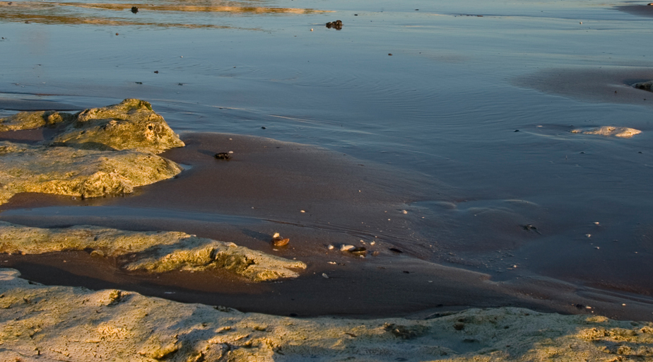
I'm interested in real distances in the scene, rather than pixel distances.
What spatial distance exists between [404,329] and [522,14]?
419 inches

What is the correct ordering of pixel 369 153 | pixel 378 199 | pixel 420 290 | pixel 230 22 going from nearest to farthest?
1. pixel 420 290
2. pixel 378 199
3. pixel 369 153
4. pixel 230 22

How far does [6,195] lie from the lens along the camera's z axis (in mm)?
4942

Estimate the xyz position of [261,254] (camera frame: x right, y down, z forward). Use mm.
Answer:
(-304, 344, 4253)

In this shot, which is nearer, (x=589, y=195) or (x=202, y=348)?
(x=202, y=348)

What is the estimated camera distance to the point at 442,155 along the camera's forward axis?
6265 millimetres

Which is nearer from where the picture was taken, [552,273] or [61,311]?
[61,311]

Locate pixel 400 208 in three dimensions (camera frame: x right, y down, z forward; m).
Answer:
(0.42, 0.16, 5.15)

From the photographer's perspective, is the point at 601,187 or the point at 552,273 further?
the point at 601,187

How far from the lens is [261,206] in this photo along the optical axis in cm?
515

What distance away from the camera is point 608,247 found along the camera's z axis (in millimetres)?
4640

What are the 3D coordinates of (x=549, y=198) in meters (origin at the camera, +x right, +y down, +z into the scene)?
(1.33, 0.10, 5.35)

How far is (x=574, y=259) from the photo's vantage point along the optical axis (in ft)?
14.8

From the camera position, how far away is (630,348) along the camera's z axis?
323 cm

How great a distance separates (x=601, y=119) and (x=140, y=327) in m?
4.95

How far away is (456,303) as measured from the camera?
3913 millimetres

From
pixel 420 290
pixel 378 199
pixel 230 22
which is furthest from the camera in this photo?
pixel 230 22

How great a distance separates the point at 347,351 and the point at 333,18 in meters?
9.50

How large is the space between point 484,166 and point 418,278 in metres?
2.01

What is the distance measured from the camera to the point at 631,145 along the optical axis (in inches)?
256

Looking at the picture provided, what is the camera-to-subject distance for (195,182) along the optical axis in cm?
552

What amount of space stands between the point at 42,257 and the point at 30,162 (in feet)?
4.31

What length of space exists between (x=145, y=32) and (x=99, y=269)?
7172 mm
